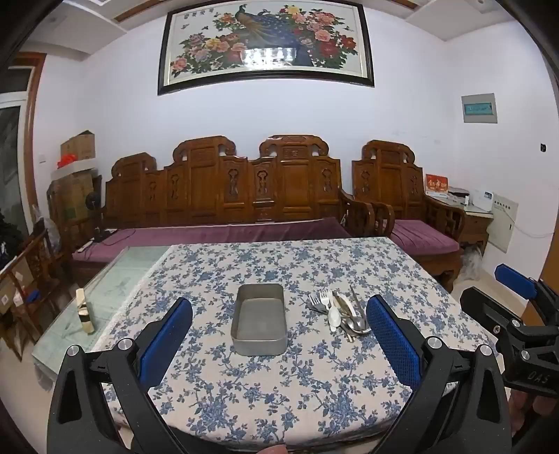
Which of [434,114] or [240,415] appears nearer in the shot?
[240,415]

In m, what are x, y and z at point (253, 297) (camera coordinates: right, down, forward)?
(-0.074, 0.169, 0.595)

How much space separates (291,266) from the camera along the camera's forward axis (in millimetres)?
769

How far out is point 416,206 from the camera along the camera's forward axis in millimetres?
1567

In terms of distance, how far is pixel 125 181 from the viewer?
1.508m

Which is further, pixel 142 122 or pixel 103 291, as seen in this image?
pixel 142 122

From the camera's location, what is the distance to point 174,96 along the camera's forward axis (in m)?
1.334

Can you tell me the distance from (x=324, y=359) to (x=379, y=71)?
6.707 ft

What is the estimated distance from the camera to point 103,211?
1507 millimetres

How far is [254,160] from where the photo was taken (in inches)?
60.27

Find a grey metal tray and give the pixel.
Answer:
[258, 320]

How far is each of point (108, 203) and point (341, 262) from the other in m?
2.022

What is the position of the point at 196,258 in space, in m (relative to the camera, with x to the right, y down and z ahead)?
(-0.340, 0.088, 0.833)

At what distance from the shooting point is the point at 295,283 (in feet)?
2.204

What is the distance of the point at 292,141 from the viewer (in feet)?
4.906

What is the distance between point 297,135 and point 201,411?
1654 mm

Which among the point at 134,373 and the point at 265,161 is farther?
the point at 265,161

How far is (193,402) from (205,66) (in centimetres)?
198.0
